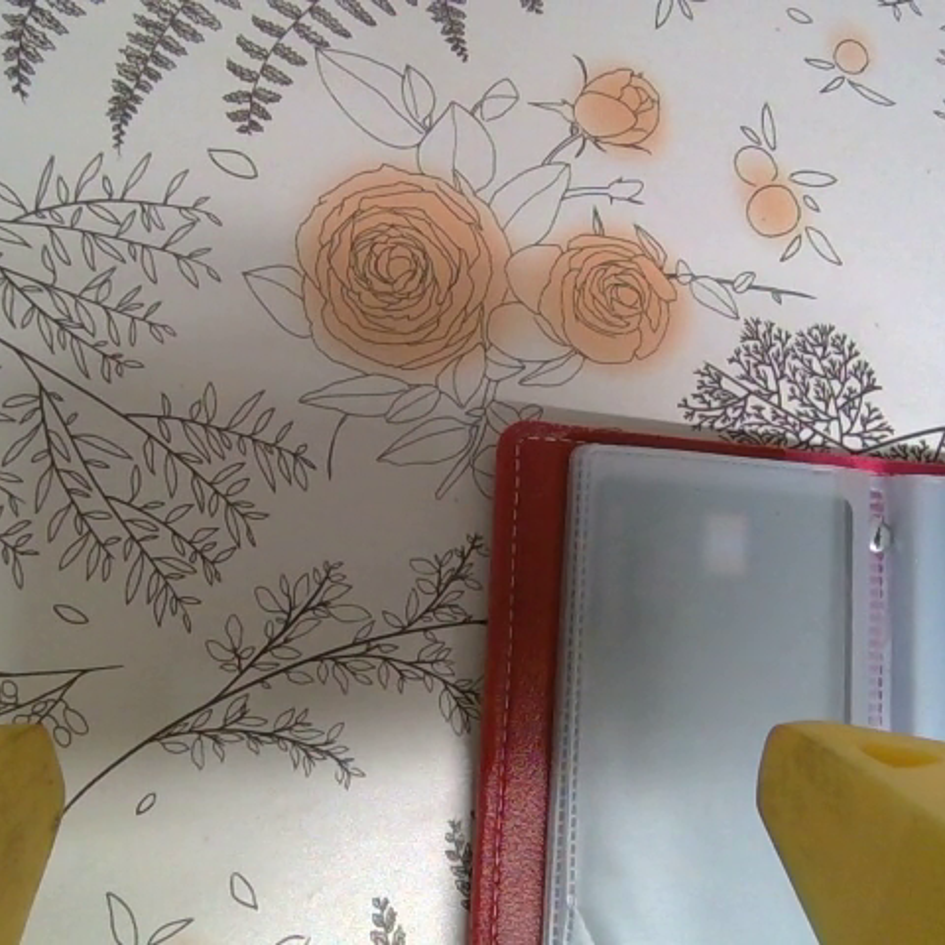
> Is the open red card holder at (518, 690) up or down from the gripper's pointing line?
Down
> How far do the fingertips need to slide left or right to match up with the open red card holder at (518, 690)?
1.5 cm to the right
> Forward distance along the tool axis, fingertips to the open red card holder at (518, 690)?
Around 3.9 cm
